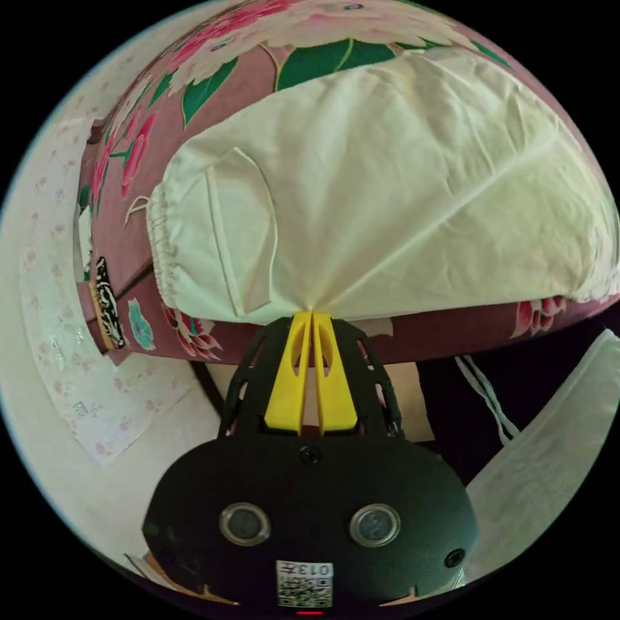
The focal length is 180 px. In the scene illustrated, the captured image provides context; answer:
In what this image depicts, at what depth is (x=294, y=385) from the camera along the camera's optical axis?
73 mm

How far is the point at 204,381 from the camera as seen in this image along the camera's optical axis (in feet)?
4.736

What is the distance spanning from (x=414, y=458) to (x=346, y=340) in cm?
6.5

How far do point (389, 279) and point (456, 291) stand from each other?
0.063m

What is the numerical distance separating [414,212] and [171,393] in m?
1.778

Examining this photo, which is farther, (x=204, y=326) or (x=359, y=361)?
(x=204, y=326)

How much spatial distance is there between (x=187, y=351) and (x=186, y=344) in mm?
20

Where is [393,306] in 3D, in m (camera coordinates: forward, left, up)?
(0.141, -0.065, 0.006)

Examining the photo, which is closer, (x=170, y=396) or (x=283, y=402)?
(x=283, y=402)

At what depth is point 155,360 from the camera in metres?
1.055

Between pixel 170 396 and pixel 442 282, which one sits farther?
pixel 170 396

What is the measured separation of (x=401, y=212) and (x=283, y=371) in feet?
0.455

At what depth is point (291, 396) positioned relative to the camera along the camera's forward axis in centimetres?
6.9

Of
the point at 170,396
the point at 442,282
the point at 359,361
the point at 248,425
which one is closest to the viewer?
the point at 248,425

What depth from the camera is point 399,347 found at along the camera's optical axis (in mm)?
174

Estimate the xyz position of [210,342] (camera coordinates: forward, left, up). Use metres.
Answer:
(0.252, 0.161, -0.044)

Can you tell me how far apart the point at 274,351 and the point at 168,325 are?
0.319 meters

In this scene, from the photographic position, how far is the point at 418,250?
0.126 metres

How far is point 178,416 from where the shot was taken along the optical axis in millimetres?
1123

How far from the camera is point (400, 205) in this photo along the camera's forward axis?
0.381 ft

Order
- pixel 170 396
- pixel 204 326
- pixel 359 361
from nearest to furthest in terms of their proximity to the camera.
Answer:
pixel 359 361 < pixel 204 326 < pixel 170 396

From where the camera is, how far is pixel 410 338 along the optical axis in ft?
0.543

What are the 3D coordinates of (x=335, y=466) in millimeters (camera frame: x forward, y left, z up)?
(42, -6, -46)
